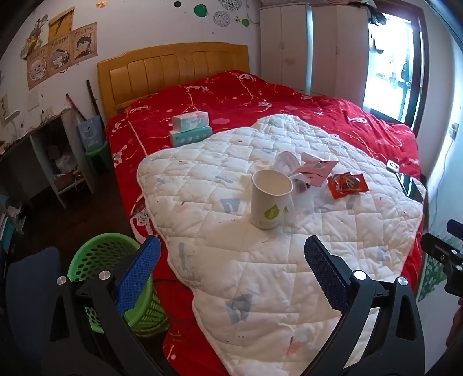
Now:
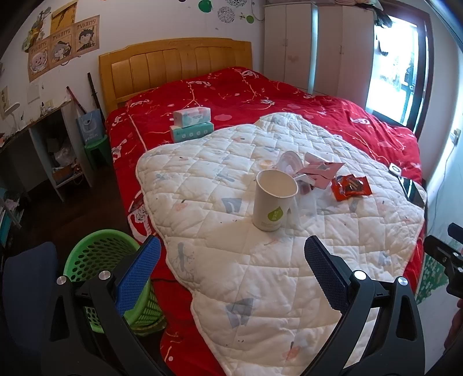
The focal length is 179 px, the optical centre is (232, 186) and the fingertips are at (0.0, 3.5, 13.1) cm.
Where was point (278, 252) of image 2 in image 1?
[276, 249]
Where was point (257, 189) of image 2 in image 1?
[253, 188]
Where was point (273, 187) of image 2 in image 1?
[269, 185]
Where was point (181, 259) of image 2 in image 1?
[182, 258]
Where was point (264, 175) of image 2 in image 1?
[260, 175]
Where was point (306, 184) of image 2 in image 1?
[302, 183]
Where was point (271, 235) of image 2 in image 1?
[269, 233]
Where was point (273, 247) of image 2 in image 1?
[270, 244]
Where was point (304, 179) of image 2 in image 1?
[300, 178]
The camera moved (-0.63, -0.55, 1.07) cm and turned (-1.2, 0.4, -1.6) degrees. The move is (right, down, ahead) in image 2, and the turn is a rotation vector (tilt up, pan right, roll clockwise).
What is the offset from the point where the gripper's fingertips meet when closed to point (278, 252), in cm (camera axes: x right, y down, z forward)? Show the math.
In image 1: (276, 249)
Lens distortion: small
Corrected for the turn = (276, 249) rotated by (1.2, -0.4, 1.6) degrees = (273, 246)
Shift in y = 246 - 252 = -6 px, too small to triangulate
Estimated depth ≈ 25.5 cm
Right of the camera ≈ 7.0 cm
Down from the camera ≈ 10.0 cm
Offset = (right, down, depth) - fingertips = (7.0, 10.0, 25.5) - (0.0, 3.5, 13.1) = (7.0, 6.5, 12.4) cm
Would the fingertips close on that exact spot? no
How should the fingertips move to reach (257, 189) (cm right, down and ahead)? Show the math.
In image 1: (253, 188)
Lens distortion: small
Corrected for the turn = (253, 188) rotated by (1.2, -0.4, 1.6) degrees = (252, 185)
Shift in x = 252 - 257 = -5 px, too small to triangulate
Estimated depth ≈ 25.8 cm
Right of the camera = (x - centre x) × depth / focal length = (257 - 232) × 25.8 / 179 = 3.6 cm
Down from the camera = (y - centre y) × depth / focal length = (189 - 186) × 25.8 / 179 = 0.4 cm
Offset = (right, down, depth) - fingertips = (3.6, 0.4, 25.8) - (0.0, 3.5, 13.1) = (3.6, -3.1, 12.7) cm
Would the fingertips close on that exact spot? no
